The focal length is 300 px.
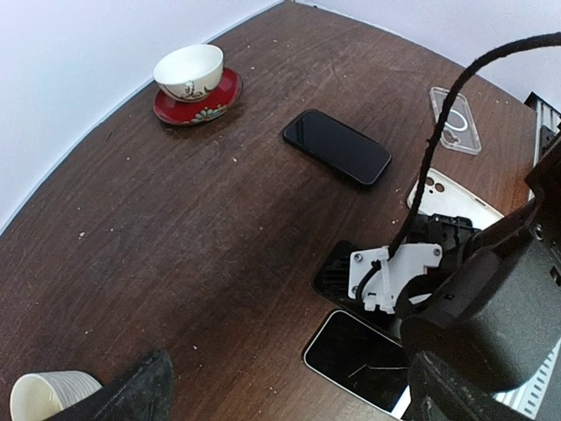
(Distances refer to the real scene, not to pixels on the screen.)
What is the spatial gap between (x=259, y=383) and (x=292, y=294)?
106 mm

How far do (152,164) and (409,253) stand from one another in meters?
0.370

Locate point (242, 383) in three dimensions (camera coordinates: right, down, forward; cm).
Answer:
(-4.9, 17.3, 27.8)

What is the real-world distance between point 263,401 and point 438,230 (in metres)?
0.241

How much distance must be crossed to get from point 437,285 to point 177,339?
10.65 inches

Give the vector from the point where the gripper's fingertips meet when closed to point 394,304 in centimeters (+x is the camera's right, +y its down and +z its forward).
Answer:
(7.9, 1.1, 11.2)

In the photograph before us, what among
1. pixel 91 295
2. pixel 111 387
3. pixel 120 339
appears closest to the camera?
pixel 111 387

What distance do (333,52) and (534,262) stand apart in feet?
1.866

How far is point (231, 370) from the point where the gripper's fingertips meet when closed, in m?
0.227

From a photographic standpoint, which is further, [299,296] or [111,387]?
[299,296]

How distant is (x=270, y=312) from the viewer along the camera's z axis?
1.026ft

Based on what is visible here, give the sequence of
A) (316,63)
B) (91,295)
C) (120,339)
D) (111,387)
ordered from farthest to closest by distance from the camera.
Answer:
(316,63) > (91,295) > (120,339) > (111,387)

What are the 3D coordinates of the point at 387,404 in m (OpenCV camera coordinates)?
(0.104, 0.195, 0.258)

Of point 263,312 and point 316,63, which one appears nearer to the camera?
point 263,312

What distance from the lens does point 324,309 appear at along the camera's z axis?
0.314m

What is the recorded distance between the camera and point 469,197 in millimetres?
372

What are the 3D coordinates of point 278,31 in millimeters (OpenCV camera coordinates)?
(-22, -425, 575)

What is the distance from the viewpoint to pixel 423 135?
16.78 inches

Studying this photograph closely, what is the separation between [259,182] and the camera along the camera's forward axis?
0.388 meters

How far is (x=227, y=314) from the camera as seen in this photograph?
0.312m

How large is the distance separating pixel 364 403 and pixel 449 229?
198 millimetres

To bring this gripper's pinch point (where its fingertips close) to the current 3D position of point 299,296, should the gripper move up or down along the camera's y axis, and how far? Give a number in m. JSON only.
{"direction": "down", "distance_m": 0.032}

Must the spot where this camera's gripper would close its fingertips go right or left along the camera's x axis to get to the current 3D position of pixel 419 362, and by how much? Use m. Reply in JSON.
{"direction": "right", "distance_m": 0.044}

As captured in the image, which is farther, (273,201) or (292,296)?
(273,201)

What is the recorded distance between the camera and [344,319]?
0.990 feet

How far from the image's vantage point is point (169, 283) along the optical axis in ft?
1.075

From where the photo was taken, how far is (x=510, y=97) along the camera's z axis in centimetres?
48.8
